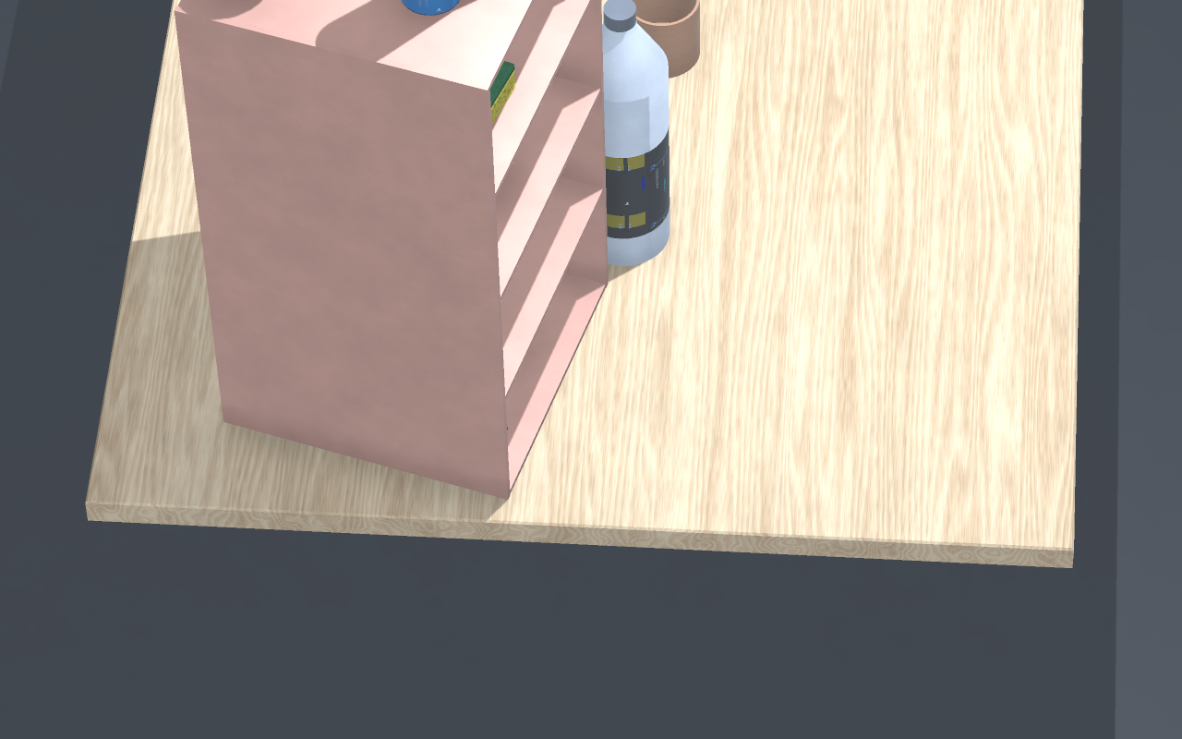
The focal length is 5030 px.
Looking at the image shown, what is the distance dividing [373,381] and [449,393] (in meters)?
0.075

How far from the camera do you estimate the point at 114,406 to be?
15.413ft

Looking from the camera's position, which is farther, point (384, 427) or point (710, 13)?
point (710, 13)

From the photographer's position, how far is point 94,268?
567.6 centimetres

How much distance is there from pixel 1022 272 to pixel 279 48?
882 mm

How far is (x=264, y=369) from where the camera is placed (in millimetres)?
4599

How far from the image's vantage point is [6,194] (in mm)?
5748

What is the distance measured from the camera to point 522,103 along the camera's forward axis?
14.317 feet

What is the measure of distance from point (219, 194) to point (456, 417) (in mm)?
313

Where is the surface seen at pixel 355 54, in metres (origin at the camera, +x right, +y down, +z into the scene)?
(-0.198, -0.264, 4.216)

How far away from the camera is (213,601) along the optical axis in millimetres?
5377

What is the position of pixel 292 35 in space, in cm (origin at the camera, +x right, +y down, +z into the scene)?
(-25.1, -28.1, 423.1)

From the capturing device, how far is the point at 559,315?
4.751 m

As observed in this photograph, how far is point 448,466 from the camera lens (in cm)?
461.4

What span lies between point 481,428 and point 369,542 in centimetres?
89.4

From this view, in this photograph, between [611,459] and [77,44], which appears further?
[77,44]

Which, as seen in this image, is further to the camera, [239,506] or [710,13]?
[710,13]
